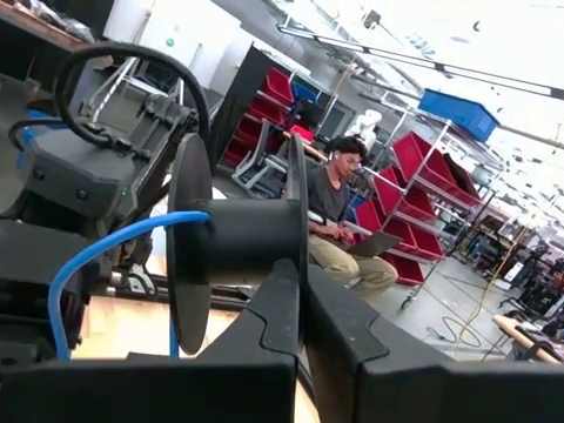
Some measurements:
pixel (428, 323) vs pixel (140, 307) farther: Pixel (428, 323).
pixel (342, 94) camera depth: 5.50 meters.
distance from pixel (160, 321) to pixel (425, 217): 3.17 meters.
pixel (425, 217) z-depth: 3.50 meters.
